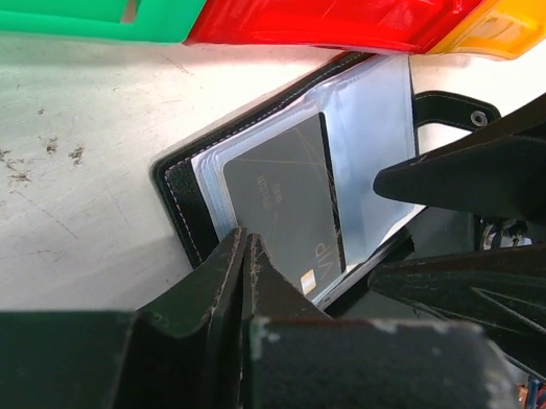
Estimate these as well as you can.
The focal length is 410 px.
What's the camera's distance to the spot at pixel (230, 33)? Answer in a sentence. It's about 102 mm away.
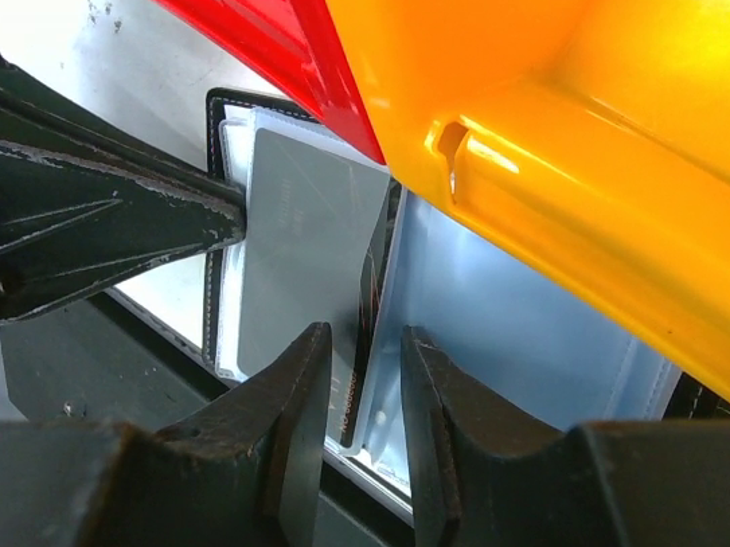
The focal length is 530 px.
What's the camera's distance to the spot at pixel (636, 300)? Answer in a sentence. It's about 79 mm away.
